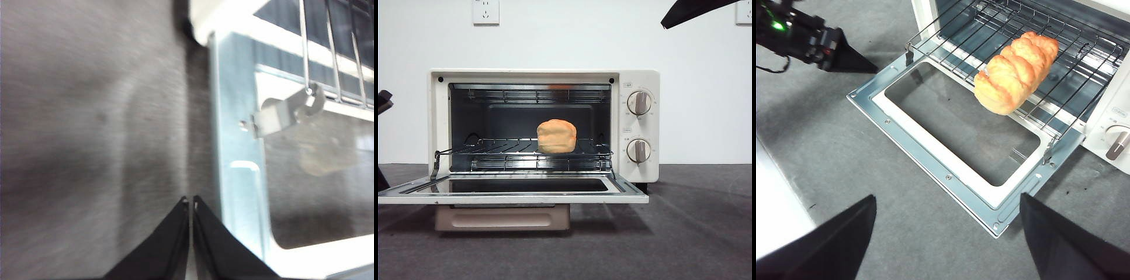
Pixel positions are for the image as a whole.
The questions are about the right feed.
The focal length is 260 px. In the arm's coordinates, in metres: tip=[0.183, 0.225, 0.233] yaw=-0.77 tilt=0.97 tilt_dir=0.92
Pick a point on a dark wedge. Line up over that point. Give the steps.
Dark wedge: at (850, 55)
Spot straight below the gripper: (978, 269)
Gap right in the picture ≈ -0.177 m
Gap up in the picture ≈ 0.294 m
Picture right, in the arm's axes = (cos(yaw), sin(yaw)) = (cos(-0.77), sin(-0.77)) = (0.718, -0.696)
Picture up, in the arm's axes = (-sin(yaw), cos(yaw)) = (0.696, 0.718)
Move = gap right × picture right + gap up × picture up = -0.177 × (0.718, -0.696) + 0.294 × (0.696, 0.718) = (0.078, 0.334) m
Target = tip + move = (0.183, 0.225) + (0.078, 0.334) = (0.261, 0.559) m
Distance to move = √(0.078² + 0.334²) = 0.343 m
Already lined up (within 0.02 m)? 0.343 ≥ 0.02, so no
